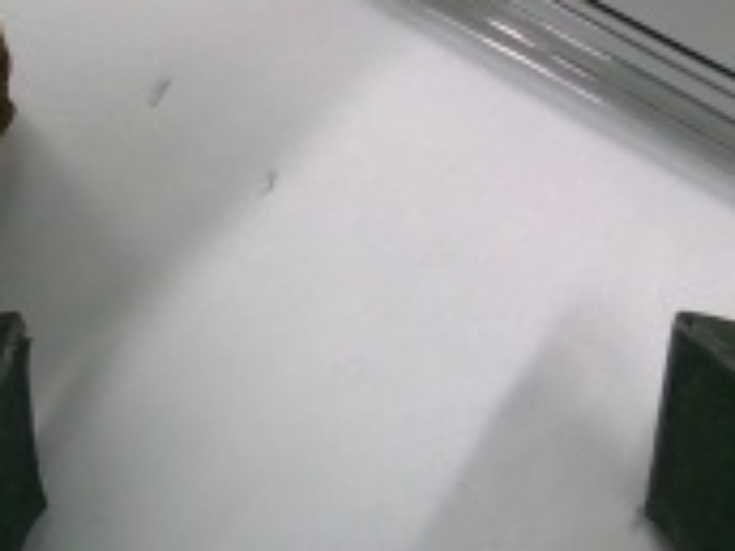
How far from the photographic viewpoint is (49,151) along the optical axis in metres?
0.122

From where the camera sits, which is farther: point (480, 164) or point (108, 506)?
point (480, 164)

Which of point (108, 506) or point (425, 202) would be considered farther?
point (425, 202)

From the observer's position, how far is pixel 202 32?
137mm

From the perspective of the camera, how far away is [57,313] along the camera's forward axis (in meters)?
0.109

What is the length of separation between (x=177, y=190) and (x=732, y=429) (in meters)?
0.073

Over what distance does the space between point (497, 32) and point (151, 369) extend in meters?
0.074

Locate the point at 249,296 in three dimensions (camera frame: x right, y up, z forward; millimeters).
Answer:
(-15, -3, 114)

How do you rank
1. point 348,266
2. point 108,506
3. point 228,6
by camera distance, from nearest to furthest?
1. point 108,506
2. point 348,266
3. point 228,6

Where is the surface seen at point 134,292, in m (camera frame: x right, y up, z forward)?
(-0.029, -0.002, 0.112)

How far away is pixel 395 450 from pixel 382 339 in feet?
0.047

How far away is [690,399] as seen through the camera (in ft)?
0.282

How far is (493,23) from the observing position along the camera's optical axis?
0.469 feet

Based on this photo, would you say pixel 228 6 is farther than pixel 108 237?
Yes

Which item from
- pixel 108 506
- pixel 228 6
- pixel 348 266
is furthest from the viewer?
pixel 228 6

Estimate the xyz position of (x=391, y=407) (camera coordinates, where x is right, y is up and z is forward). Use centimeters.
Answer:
(0.2, -1.5, 10.8)

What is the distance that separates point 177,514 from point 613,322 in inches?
2.28

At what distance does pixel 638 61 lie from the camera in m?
0.141

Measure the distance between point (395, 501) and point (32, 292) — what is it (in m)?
0.051

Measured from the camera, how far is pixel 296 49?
13.7cm

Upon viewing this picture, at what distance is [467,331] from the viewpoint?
0.115 metres

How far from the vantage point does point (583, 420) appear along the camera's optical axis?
110mm
